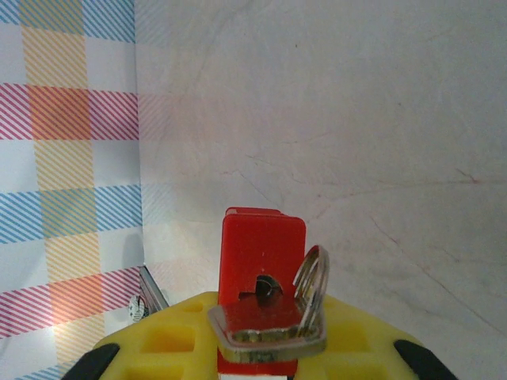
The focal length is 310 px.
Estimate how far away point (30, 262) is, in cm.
54.3
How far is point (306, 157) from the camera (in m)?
0.177
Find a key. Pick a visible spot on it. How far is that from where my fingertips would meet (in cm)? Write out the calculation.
Where the fingertips would meet: at (254, 308), depth ≈ 9.3 cm
Key: at (270, 326), depth ≈ 5.8 cm
Ahead = object depth − fingertip depth = 5.8 − 9.3 = -3.5 cm
Right of the fingertips ≈ 0.2 cm
Down from the fingertips ≈ -1.0 cm
Straight-line distance = √(ahead² + right² + down²) = √((-3.5)² + 0.2² + (-1.0)²) = 3.6 cm
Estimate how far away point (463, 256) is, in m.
0.110
